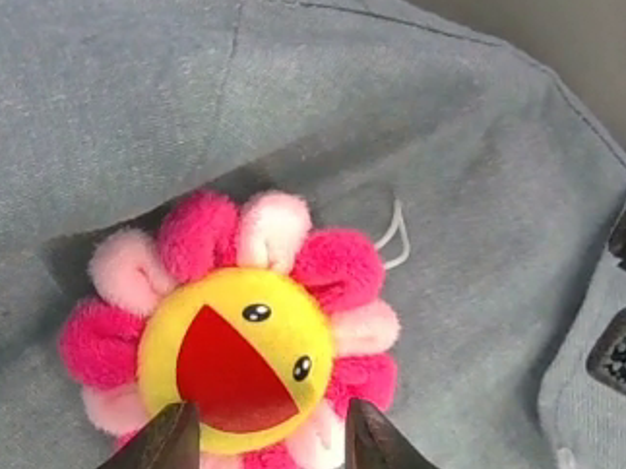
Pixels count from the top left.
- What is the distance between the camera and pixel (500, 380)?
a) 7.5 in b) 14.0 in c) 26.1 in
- a) 7.5 in
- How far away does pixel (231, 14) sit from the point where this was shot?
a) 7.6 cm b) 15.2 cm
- b) 15.2 cm
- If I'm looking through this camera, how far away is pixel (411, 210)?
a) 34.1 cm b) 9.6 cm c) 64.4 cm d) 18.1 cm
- d) 18.1 cm
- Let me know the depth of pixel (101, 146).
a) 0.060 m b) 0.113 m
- b) 0.113 m
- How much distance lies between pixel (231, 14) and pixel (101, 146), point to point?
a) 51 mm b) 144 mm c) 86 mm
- a) 51 mm
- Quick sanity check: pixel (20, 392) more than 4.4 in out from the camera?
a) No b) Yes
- b) Yes
